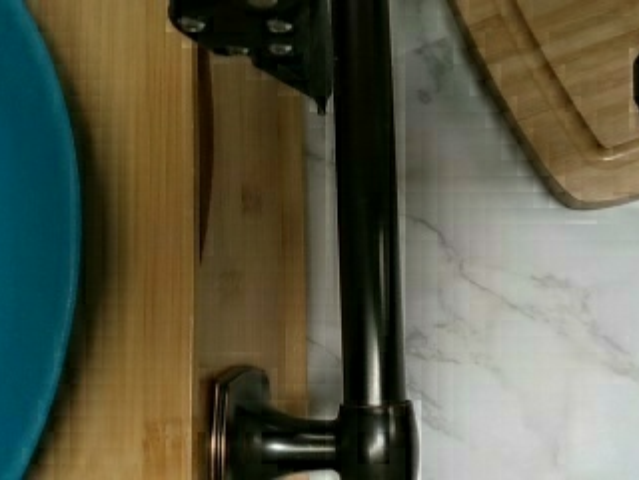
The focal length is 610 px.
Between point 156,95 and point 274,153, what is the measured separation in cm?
9.1

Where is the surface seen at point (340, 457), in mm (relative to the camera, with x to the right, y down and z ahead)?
(7, 70, 201)

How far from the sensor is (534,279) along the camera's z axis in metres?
0.281

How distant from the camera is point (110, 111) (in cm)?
18.9

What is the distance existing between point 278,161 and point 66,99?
0.104 metres

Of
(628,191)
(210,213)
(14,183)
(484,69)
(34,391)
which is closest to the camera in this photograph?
(34,391)

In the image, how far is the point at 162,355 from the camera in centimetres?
17.7

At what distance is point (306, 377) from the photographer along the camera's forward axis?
0.291m

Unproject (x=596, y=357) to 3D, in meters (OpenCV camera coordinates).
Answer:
(0.124, 0.052, 0.271)

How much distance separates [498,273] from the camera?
286mm

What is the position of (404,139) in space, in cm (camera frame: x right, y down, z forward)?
(4.2, -5.0, 30.4)

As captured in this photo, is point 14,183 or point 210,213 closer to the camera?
point 14,183

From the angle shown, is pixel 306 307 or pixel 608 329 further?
pixel 306 307

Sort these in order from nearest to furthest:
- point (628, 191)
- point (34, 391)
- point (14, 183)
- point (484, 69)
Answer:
1. point (34, 391)
2. point (14, 183)
3. point (628, 191)
4. point (484, 69)

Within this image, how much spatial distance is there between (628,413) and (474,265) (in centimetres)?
9.2

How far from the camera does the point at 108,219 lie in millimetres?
185

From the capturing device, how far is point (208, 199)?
0.674 feet

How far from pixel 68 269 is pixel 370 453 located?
0.107m

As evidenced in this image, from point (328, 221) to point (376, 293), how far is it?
4.14 inches

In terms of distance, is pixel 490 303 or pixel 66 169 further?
pixel 490 303

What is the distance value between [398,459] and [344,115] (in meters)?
0.118

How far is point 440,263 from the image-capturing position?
29.3cm

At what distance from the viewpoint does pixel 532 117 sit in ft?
0.889
